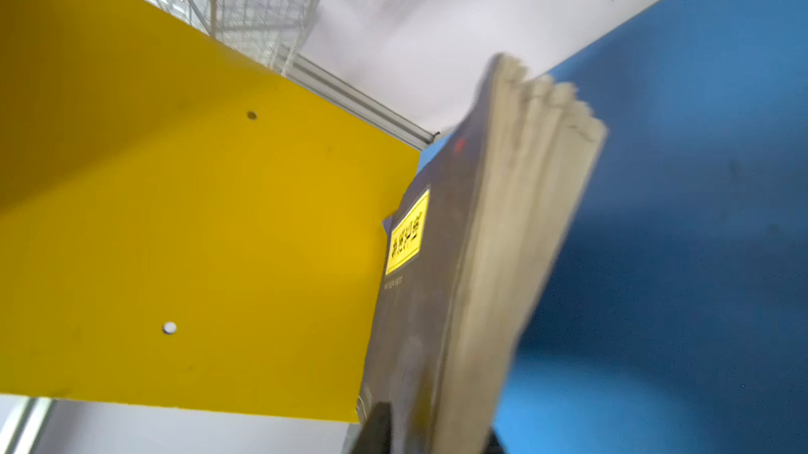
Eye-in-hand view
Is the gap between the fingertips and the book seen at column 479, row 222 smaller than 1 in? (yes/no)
no

